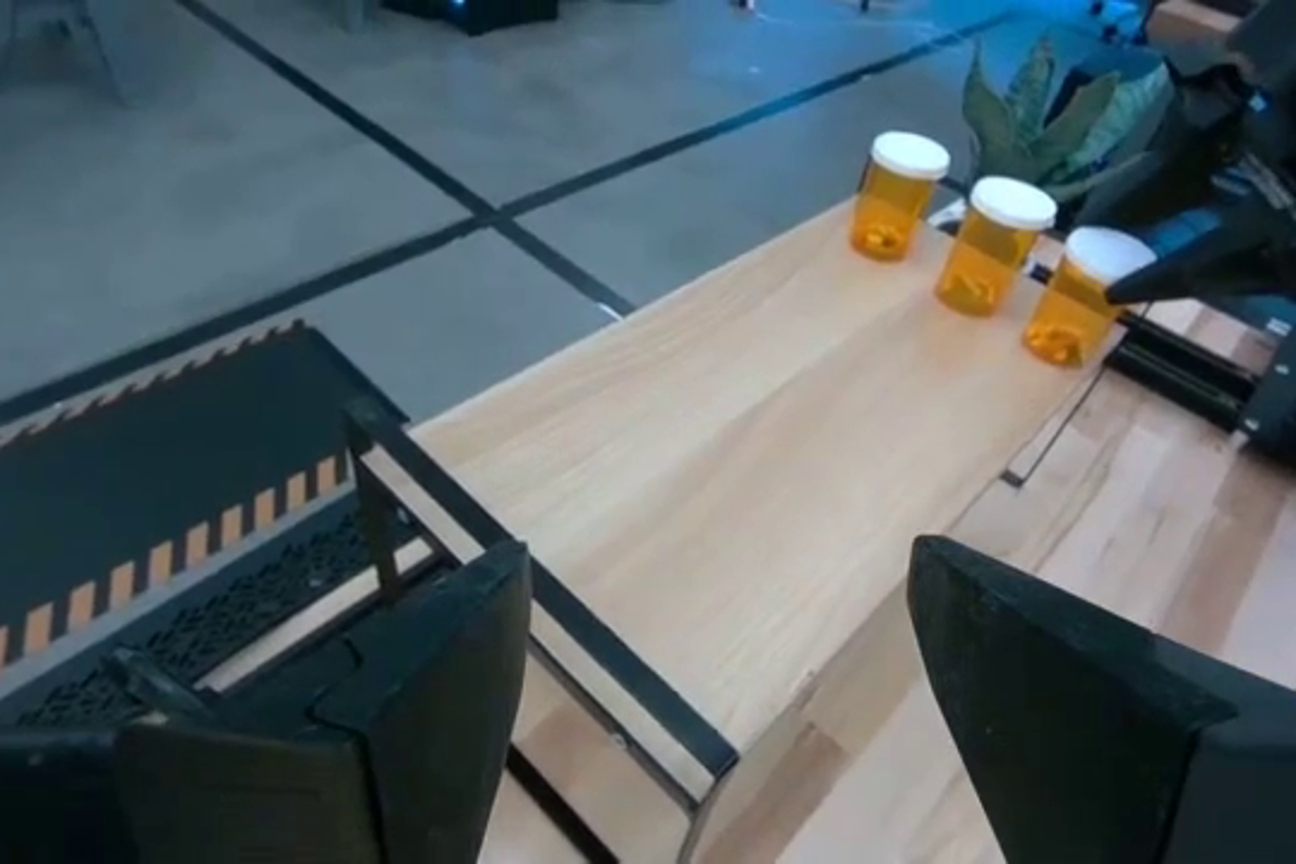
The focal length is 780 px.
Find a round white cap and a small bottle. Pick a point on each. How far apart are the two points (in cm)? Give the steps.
Round white cap: pixel (1107, 253), depth ~ 40.0 cm
Small bottle: pixel (1011, 212), depth ~ 41.7 cm
Gap across the image ~ 4.9 cm
Depth gap = 41.7 - 40.0 = 1.7 cm
Distance = sqrt(gap across the image**2 + depth gap**2) = sqrt(4.9**2 + 1.7**2) = 5.2 cm
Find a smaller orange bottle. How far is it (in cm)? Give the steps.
Position in the image: (1069, 325)
Edge pixels: (1044, 358), (1120, 233)
Span in the image = sqrt((1120 - 1044)**2 + (358 - 233)**2) = 146 px
Physical span ~ 7.4 cm
Distance = focal length * physical span / span in the image = 780 * 7.4 / 146 = 39.5 cm
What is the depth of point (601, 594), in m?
0.299
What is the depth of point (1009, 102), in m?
0.585
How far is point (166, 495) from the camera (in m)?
1.460
